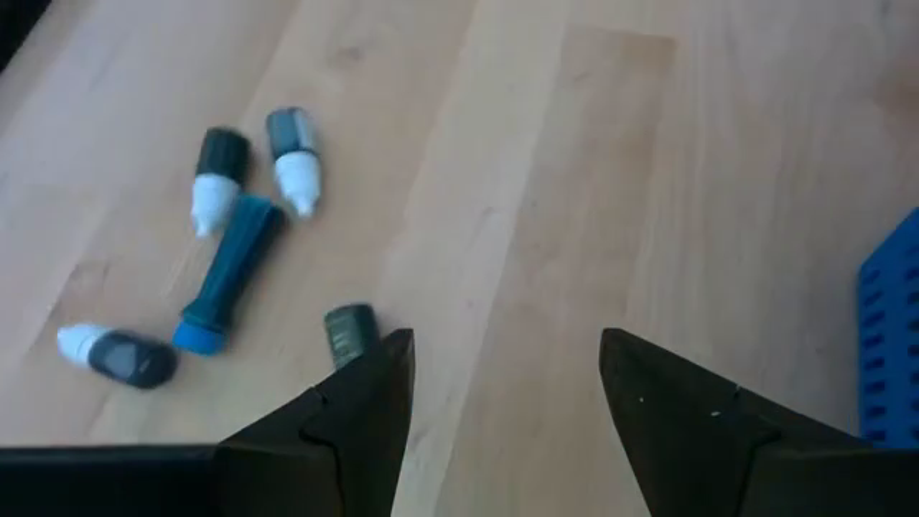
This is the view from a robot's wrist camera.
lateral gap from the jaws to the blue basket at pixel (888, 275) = right by 125 millimeters
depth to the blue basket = 147 millimeters
